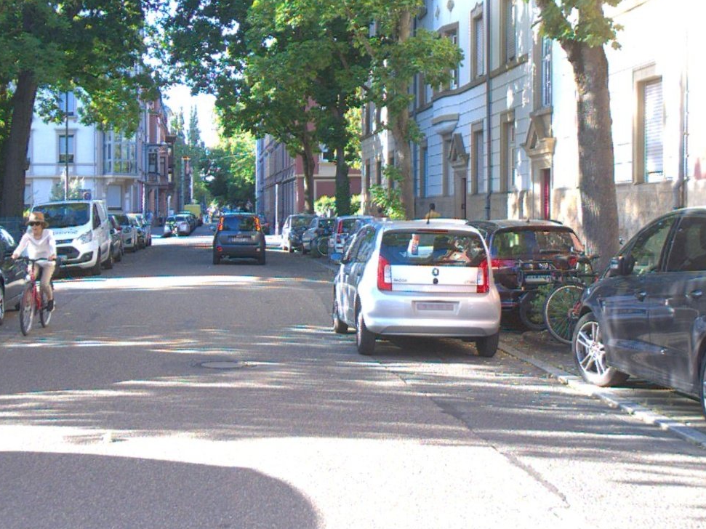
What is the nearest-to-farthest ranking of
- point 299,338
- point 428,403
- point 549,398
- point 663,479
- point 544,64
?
point 663,479
point 428,403
point 549,398
point 299,338
point 544,64

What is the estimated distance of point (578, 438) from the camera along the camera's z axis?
28.5 ft

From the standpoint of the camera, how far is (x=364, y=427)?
873 cm

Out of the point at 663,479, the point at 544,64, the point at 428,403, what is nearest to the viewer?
the point at 663,479

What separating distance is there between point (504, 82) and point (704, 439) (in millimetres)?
22616

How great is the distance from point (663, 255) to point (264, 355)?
4851 millimetres

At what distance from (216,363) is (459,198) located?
81.6 ft

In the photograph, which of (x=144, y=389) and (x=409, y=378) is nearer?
(x=144, y=389)

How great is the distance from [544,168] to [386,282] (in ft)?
49.3

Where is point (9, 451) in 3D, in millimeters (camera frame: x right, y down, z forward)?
(-2263, 1176, 7722)

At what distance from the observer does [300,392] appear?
1034 centimetres

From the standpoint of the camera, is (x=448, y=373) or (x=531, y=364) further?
(x=531, y=364)

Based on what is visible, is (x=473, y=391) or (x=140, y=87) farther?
(x=140, y=87)

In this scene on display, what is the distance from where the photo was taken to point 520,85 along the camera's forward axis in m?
28.9

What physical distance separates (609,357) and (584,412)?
151 centimetres

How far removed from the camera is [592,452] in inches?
315

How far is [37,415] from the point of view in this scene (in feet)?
30.0

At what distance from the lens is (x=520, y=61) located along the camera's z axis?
28.6 metres

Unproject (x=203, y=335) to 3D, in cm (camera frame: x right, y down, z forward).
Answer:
(-191, 86, 1498)

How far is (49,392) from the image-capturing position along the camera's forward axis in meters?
10.4

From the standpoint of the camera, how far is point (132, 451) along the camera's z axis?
25.4 ft

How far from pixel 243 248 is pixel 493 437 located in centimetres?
2702

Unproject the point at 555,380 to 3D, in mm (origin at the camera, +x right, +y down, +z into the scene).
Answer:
(1996, 1089, 11730)
